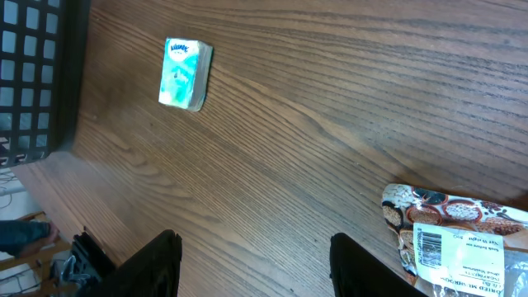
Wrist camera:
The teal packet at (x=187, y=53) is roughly 0.054 m across.
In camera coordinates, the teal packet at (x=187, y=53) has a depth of 0.288 m.
